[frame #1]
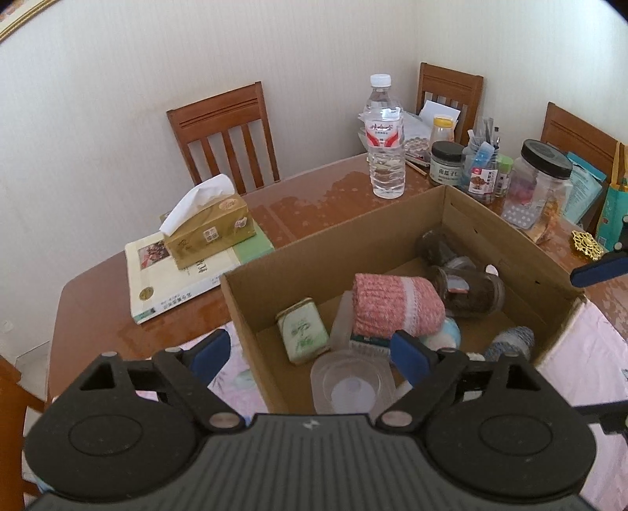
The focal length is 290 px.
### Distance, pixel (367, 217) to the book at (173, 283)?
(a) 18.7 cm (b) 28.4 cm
b

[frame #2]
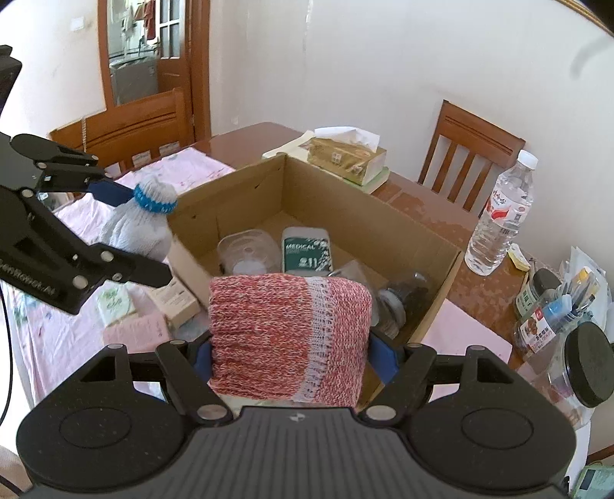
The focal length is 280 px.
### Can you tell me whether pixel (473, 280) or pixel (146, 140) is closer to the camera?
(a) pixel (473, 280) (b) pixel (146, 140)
a

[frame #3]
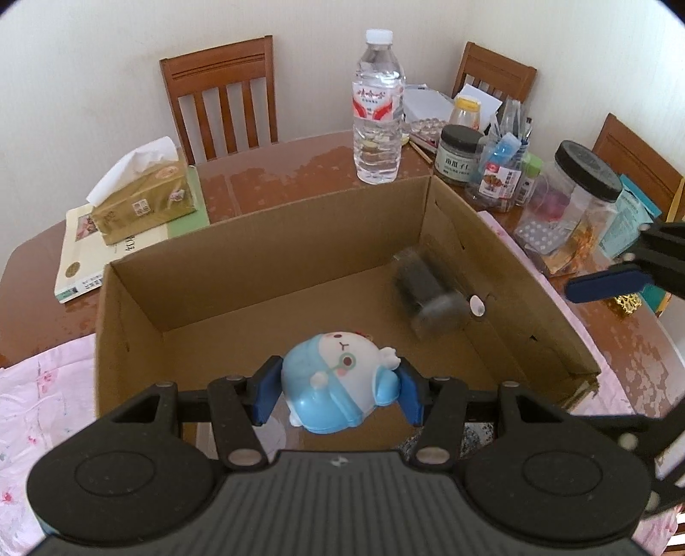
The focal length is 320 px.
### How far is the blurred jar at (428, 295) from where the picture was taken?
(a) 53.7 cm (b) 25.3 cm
b

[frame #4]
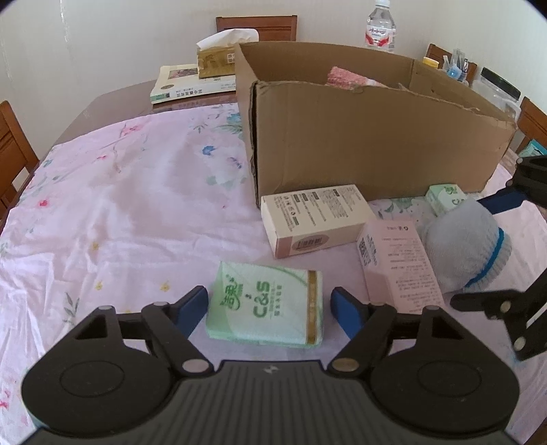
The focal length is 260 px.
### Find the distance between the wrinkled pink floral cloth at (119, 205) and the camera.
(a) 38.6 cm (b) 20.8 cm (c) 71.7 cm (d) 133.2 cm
b

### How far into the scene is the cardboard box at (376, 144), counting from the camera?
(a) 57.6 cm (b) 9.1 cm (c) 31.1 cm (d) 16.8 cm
d

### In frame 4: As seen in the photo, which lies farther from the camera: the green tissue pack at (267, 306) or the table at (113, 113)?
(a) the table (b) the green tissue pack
a

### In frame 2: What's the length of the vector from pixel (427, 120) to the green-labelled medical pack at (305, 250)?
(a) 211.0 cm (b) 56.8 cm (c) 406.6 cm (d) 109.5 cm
d

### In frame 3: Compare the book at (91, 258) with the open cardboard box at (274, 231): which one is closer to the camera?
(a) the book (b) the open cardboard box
b

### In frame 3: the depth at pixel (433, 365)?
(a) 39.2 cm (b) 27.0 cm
b

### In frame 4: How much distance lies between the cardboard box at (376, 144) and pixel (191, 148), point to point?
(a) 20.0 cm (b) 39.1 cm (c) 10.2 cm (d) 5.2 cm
a

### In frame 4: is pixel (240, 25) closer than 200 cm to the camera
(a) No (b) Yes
b

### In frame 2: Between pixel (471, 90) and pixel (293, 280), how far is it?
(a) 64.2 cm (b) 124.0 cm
b

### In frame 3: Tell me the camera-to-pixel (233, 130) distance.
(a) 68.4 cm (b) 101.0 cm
b

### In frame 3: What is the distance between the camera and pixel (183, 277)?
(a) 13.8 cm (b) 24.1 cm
b

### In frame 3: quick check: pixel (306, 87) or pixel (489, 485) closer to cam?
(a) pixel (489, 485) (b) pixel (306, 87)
a

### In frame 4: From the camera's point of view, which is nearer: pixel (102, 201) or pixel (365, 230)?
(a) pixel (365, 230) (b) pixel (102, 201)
a

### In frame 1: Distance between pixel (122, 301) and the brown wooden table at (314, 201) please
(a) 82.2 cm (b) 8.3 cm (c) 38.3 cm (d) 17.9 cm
c

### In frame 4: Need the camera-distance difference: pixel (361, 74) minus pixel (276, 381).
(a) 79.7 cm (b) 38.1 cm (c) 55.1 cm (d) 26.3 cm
d

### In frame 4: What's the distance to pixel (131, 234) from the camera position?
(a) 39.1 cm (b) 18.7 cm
b

